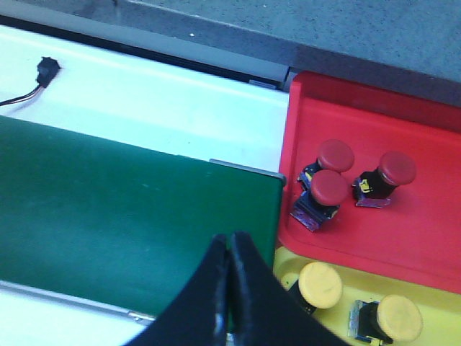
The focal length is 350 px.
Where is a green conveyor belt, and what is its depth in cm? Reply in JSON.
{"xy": [108, 221], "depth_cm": 31.2}
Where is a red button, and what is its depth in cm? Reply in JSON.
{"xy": [328, 185], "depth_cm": 34.3}
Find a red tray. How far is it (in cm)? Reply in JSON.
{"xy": [407, 241], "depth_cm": 40.7}
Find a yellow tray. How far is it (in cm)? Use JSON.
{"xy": [439, 305], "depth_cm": 37.0}
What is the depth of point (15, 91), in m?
0.450
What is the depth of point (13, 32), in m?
0.495
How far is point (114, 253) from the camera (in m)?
0.300
